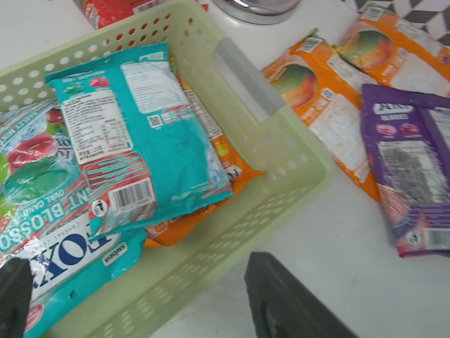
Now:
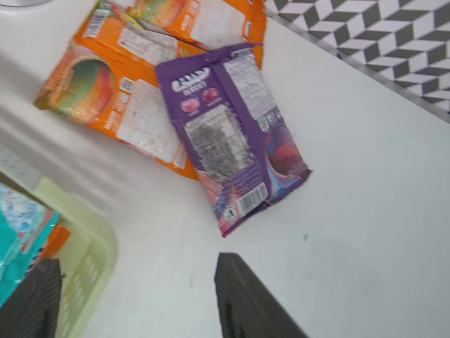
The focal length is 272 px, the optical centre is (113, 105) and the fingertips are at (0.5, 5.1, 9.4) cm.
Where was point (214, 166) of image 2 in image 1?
[404, 187]
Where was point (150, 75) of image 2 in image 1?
[350, 94]
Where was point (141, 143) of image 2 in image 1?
[329, 142]
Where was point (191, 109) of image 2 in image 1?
[387, 133]
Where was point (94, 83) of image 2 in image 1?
[301, 83]
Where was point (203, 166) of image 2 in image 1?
[391, 183]
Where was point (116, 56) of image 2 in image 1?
[322, 71]
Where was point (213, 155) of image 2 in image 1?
[405, 177]
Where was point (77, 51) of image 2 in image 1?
[291, 58]
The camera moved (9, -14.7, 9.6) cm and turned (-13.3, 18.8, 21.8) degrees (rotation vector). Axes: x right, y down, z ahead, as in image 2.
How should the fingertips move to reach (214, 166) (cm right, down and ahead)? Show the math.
Match in image 1: (404, 187)
Lens distortion: small
With the camera's turn undone = (404, 187) rotated by (13.3, -18.8, -21.8) degrees = (256, 39)
Parallax in y = 39 - 166 = -127 px
Pixels from centre = 39 - 105 = -66 px
Depth = (focal length * move down - pixels from centre * move ahead) / parallax = (272 * (-14.7) - (-66) * 9.6) / (-127) = (-3998.4 - (-633.6)) / (-127) = -3364.8 / (-127) = 26.5 cm
Right of the camera: about 9.8 cm
Down from the camera: about 5.6 cm
Offset = (right, down, depth) - fingertips = (9.8, 5.6, 26.5) - (0.5, 5.1, 9.4) = (9.3, 0.5, 17.1) cm
If I closed now, would that point be between the fingertips? no
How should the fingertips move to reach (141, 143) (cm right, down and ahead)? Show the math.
Match in image 1: (329, 142)
Lens distortion: small
With the camera's turn undone = (329, 142) rotated by (13.3, -18.8, -21.8) degrees = (202, 23)
Parallax in y = 23 - 143 = -120 px
Pixels from centre = 23 - 105 = -82 px
Depth = (focal length * move down - pixels from centre * move ahead) / parallax = (272 * (-14.7) - (-82) * 9.6) / (-120) = (-3998.4 - (-787.2)) / (-120) = -3211.2 / (-120) = 26.8 cm
Right of the camera: about 2.7 cm
Down from the camera: about 3.6 cm
Offset = (right, down, depth) - fingertips = (2.7, 3.6, 26.8) - (0.5, 5.1, 9.4) = (2.2, -1.5, 17.4) cm
If I closed now, would that point be between the fingertips? no
